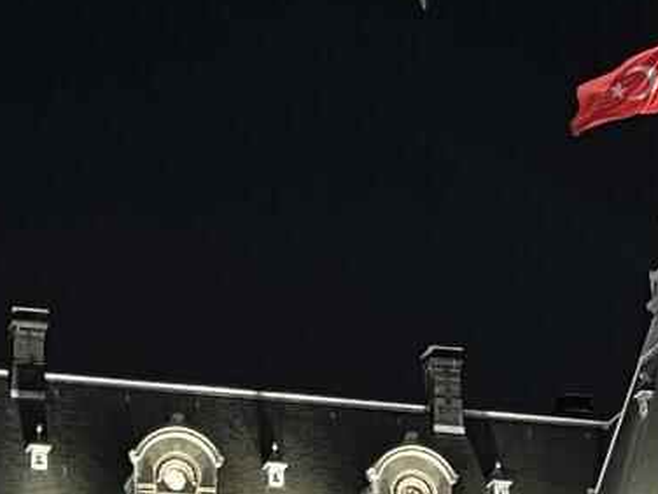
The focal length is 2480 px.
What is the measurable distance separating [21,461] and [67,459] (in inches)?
58.4

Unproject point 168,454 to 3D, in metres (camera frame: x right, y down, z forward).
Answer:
(-4.89, 6.33, 75.69)

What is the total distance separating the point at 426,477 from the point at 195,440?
775 centimetres

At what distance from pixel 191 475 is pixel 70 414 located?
5.38 metres

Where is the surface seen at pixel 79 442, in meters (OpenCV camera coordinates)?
(-7.86, 6.15, 78.17)

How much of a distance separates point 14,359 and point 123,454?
471 cm

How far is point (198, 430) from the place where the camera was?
7931cm

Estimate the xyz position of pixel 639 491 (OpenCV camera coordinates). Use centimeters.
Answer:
(995, 782, 7954)

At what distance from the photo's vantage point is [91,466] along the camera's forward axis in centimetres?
7736

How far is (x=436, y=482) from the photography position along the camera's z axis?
78618 millimetres

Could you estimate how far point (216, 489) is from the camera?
76.4 m

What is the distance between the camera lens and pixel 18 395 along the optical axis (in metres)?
78.7

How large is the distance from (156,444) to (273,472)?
5.06 m

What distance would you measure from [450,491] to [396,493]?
2.14 meters

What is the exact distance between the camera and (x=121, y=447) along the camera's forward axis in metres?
78.6

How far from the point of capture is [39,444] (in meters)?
76.8

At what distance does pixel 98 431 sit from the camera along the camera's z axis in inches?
3102

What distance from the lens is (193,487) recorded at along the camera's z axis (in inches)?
2983
